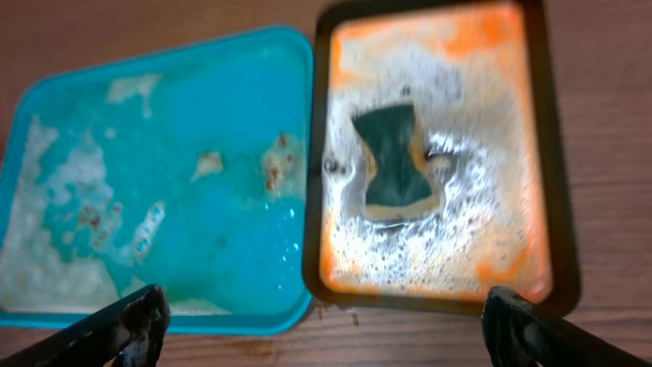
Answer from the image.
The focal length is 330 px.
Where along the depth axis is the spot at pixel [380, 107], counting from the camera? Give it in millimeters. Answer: 279
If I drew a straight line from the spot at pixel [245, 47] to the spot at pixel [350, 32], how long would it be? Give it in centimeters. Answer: 12.5
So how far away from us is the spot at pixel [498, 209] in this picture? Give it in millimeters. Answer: 256
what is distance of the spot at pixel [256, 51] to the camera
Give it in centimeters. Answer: 37.2
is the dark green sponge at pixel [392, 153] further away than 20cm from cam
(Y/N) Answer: Y
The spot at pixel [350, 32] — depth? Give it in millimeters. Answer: 328
